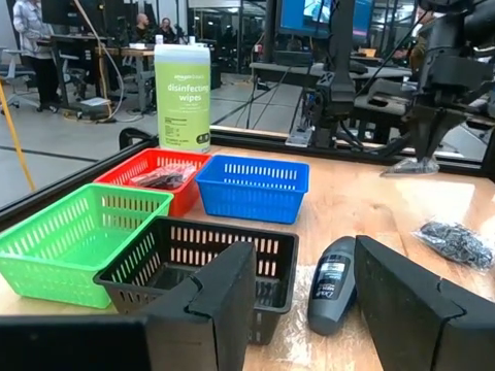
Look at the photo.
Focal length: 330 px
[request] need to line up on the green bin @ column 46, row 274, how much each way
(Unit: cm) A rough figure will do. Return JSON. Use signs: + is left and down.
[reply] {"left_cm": 21, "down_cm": 11}
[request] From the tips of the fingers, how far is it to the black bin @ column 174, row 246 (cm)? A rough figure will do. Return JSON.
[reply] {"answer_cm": 29}
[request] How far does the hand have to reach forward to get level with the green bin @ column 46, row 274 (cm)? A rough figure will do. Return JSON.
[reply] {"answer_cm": 14}
